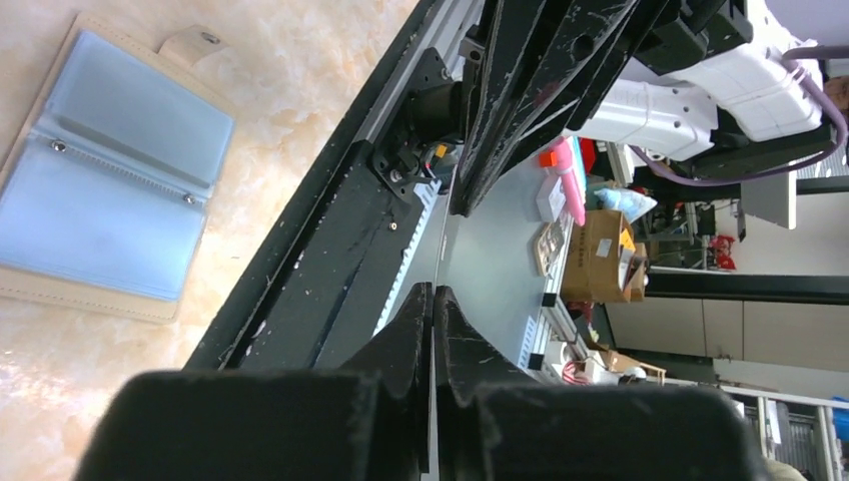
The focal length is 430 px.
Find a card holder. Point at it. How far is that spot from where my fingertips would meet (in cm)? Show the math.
Where the fingertips would meet: pixel (431, 297), depth ≈ 14.9 cm
Card holder: pixel (122, 149), depth ≈ 25.0 cm
Ahead = object depth - fingertip depth = 25.0 - 14.9 = 10.1 cm
Right of the fingertips ≈ -18.1 cm
Down from the fingertips ≈ -7.2 cm
Total distance = sqrt(ahead^2 + right^2 + down^2) = sqrt(10.1^2 + (-18.1)^2 + (-7.2)^2) = 21.9 cm
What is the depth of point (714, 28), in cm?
27.0
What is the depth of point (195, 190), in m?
0.286
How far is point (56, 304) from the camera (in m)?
0.229
